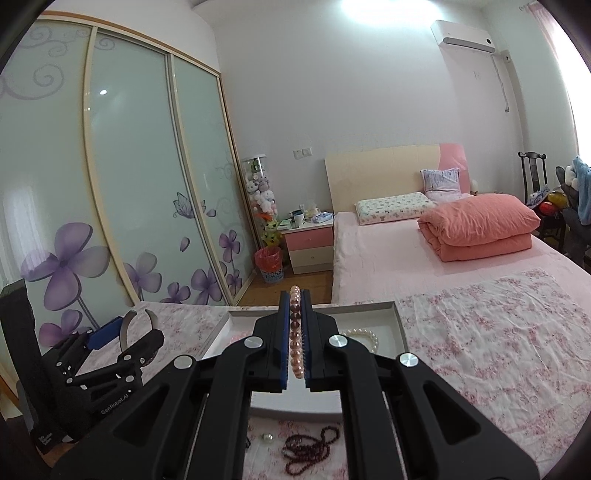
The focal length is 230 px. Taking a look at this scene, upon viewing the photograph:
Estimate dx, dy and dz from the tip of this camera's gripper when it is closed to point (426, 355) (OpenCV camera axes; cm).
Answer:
(19.2, 13.4, 13.4)

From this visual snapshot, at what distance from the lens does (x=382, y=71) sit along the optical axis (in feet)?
5.510

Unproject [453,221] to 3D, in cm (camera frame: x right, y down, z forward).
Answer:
(79.4, -9.1, 94.0)

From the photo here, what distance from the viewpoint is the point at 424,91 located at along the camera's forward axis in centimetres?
165.6

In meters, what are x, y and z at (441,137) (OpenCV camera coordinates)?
(1.478, -1.040, 1.788)

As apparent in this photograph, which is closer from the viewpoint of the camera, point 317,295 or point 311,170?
point 317,295

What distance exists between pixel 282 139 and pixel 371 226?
123.6 centimetres

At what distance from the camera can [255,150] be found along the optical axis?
220.3cm

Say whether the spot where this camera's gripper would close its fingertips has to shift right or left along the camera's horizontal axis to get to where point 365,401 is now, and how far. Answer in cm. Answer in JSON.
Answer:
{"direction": "right", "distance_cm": 1.7}

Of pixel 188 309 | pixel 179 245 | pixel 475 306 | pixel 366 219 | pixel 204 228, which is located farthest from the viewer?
pixel 366 219

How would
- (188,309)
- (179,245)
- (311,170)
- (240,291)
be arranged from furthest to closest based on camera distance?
(311,170)
(240,291)
(179,245)
(188,309)

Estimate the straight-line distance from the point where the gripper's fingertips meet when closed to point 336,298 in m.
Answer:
0.910

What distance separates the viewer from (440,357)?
24.9 cm

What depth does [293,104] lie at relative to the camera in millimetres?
1975

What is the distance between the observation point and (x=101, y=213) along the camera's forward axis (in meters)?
0.746

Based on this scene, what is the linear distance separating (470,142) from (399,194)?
1.079 metres

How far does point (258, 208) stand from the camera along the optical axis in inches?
86.66

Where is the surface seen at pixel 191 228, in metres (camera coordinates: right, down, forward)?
(-0.736, -0.079, 1.498)

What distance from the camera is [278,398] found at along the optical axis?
25.8cm

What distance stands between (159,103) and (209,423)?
69.54 inches

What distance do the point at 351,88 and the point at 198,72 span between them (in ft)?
4.835

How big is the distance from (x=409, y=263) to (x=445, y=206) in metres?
0.439

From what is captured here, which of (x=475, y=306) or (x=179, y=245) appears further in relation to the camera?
(x=179, y=245)

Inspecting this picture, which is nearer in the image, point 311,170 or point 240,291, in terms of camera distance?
point 240,291

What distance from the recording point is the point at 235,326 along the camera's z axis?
0.430 metres

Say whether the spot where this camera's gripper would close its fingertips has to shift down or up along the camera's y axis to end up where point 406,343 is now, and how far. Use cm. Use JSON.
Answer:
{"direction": "down", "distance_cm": 10.7}

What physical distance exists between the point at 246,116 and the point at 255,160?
1.758 ft
